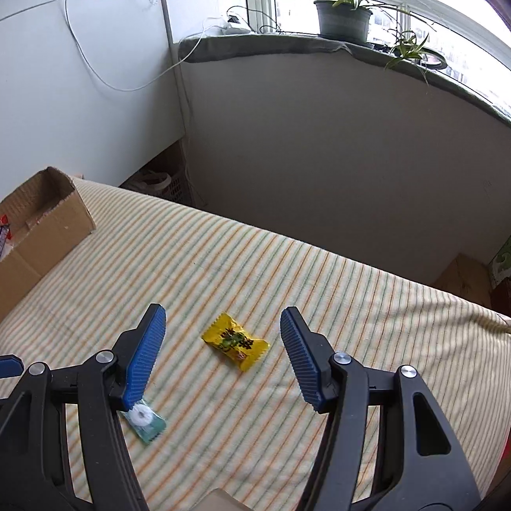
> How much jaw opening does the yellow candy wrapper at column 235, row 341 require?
Roughly 25 millimeters
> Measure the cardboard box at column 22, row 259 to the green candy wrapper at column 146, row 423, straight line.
Roughly 220 millimeters
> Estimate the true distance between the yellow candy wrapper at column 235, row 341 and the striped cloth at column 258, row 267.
Roughly 75 millimeters
